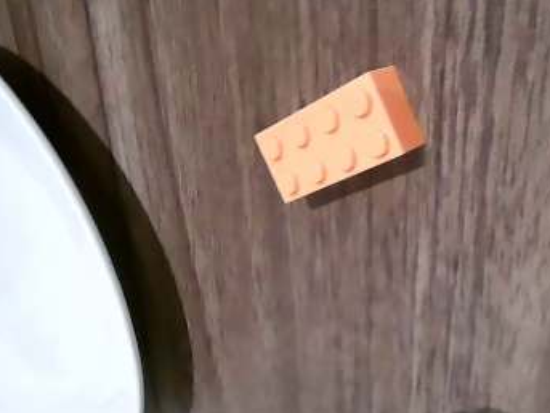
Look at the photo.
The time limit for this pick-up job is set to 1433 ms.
**Question:** What's the range from the camera to point (x=408, y=229) (cm)?
**Answer:** Somewhere near 12.1 cm.

**Question:** The orange brick seen at (x=340, y=136) — depth (cm)?
**Answer:** Somewhere near 11.3 cm.

**Question:** nearer the camera? point (x=241, y=359) or point (x=409, y=29)
**Answer:** Point (x=409, y=29) is closer to the camera.

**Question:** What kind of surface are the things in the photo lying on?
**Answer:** A brown wood-grain surface

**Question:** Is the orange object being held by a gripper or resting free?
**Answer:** Resting free

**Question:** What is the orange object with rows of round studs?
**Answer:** It is a toy building brick.

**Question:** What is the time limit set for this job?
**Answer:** 1433 ms

**Question:** Is the camera more than 20 cm away from point (x=377, y=188)? (Y/N)
**Answer:** N

